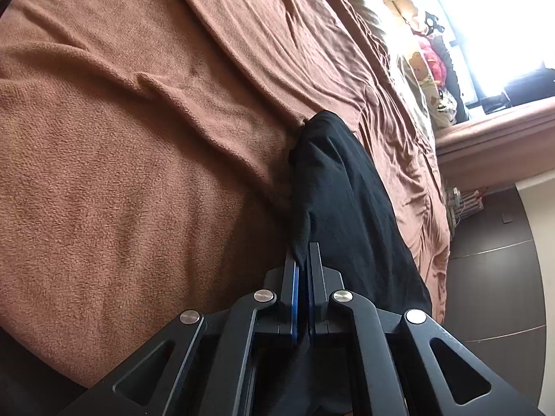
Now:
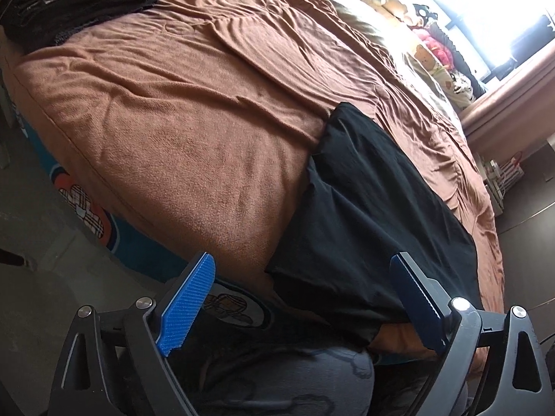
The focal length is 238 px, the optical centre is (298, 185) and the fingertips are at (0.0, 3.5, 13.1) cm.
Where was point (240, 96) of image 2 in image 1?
[146, 76]
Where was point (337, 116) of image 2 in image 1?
[325, 133]
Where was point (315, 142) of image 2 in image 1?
[264, 177]
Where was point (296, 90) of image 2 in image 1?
[258, 75]
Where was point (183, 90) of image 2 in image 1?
[52, 59]
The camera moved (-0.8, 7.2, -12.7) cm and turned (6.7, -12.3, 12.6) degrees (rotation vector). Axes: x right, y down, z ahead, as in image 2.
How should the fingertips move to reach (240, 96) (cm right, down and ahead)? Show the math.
Match in image 1: (146, 76)
Lens distortion: noticeable, but triangulation still works here
Corrected for the turn = (146, 76) rotated by (-6.7, 12.3, -12.6) degrees = (200, 143)
Shift in y = 143 − 96 = 47 px
Pixels from centre = 143 − 185 = -42 px
Depth = (focal length × move down − pixels from centre × move ahead) / shift = (238 × 7.2 − (-42) × (-12.7)) / 47 = (1713.6 − 533.4) / 47 = 1180.2 / 47 = 25.1 cm
Right of the camera ≈ -6.6 cm
Down from the camera ≈ -10.0 cm
Offset = (right, down, depth) − fingertips = (-6.6, -10.0, 25.1) − (0.0, 3.5, 13.1) = (-6.6, -13.5, 12.0) cm
Would the fingertips close on that exact spot? no
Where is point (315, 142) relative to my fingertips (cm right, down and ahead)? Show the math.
Match in image 1: (264, 177)
Lens distortion: small
Corrected for the turn = (264, 177) rotated by (-6.7, 12.3, -12.6) degrees = (317, 207)
Shift in y = 207 − 142 = 65 px
Pixels from centre = 207 − 185 = 22 px
Depth = (focal length × move down − pixels from centre × move ahead) / shift = (238 × 7.2 − 22 × (-12.7)) / 65 = (1713.6 − (-279.4)) / 65 = 1993 / 65 = 30.7 cm
Right of the camera = (x − centre x) × depth / focal length = (315 − 298) × 30.7 / 238 = 2.2 cm
Down from the camera = (y − centre y) × depth / focal length = (142 − 185) × 30.7 / 238 = -5.5 cm
Offset = (right, down, depth) − fingertips = (2.2, -5.5, 30.7) − (0.0, 3.5, 13.1) = (2.2, -9.0, 17.6) cm
Would the fingertips close on that exact spot? no
